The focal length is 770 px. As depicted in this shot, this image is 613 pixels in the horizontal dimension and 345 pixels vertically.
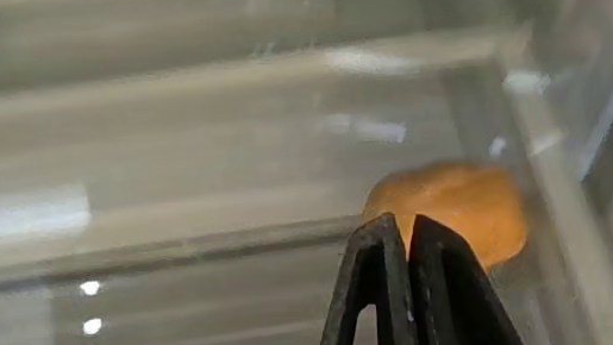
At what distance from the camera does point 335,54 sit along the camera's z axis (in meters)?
0.455

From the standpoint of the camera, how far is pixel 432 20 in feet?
1.470

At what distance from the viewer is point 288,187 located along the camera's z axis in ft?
1.644

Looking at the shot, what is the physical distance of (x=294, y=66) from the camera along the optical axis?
1.497 feet

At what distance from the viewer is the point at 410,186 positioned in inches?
16.17

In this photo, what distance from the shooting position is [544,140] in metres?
0.435

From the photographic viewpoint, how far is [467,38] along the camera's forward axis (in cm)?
46.5
